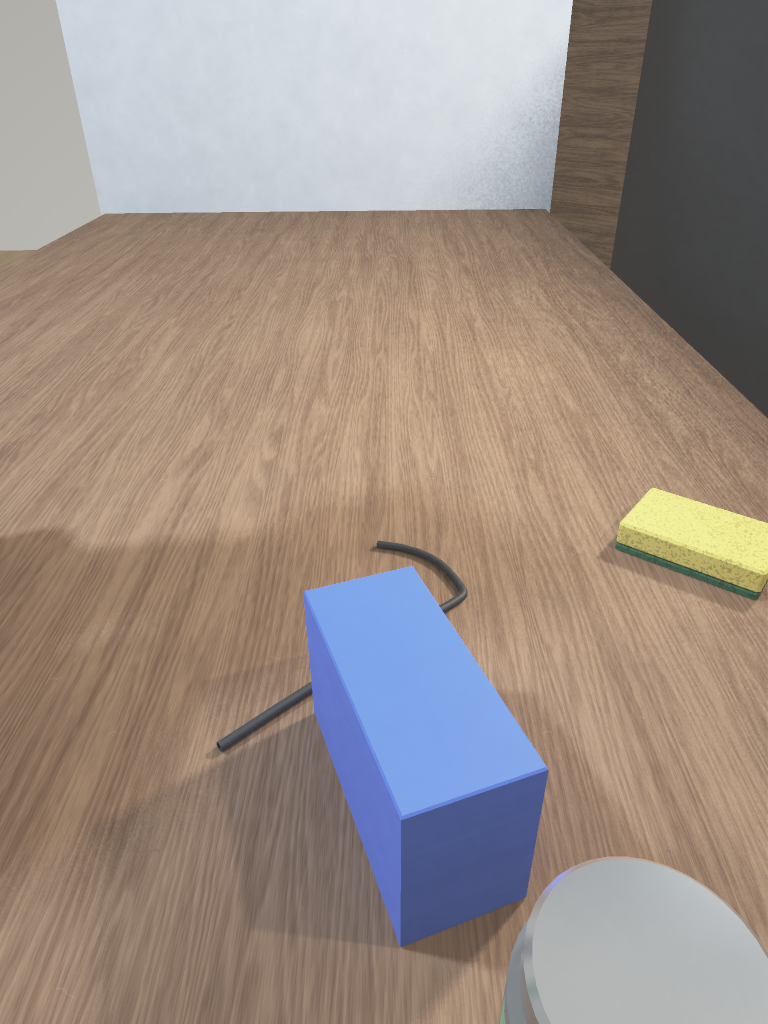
Prompt: what is the distance from camera to the sponge at (x=698, y=541) minus the distance to pixel (x=166, y=841)
Measure in inches. Just the number.
Response: 6.7

Prompt: Tell me how far into the scene the block at (x=422, y=753) sits, measured from the camera. Measure in inches. Just the number.
Response: 11.1

Prompt: Is pixel (x=321, y=717) less than 9.2 inches from the camera? (yes/no)
Response: No.

Prompt: Is pixel (x=429, y=412) farther from the camera than pixel (x=213, y=48), or is it the other way around?
Response: pixel (x=213, y=48)

Prompt: From the camera, how far is pixel (x=429, y=849) in inches? Just the number.
Response: 10.9

Prompt: What depth would a depth sensor at the camera report for pixel (x=326, y=995) in inches? Just the number.
Response: 11.6

